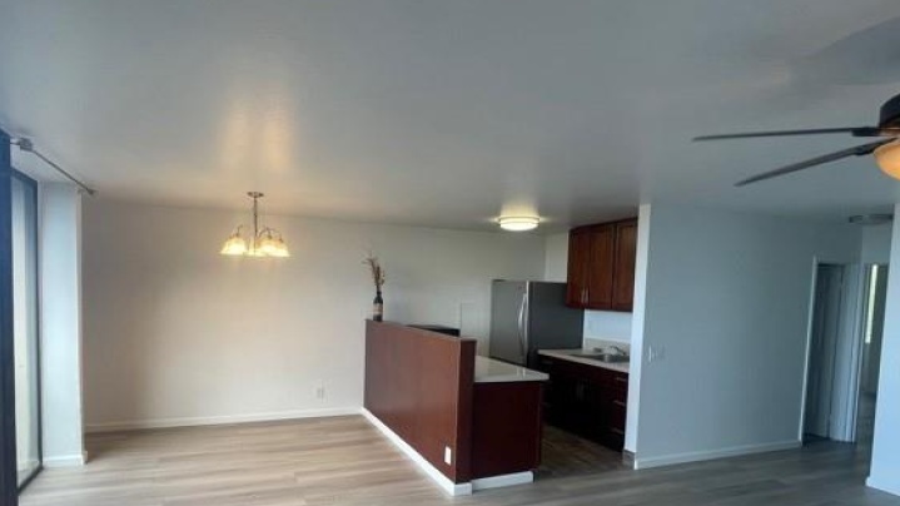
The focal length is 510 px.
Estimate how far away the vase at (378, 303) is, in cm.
571.1
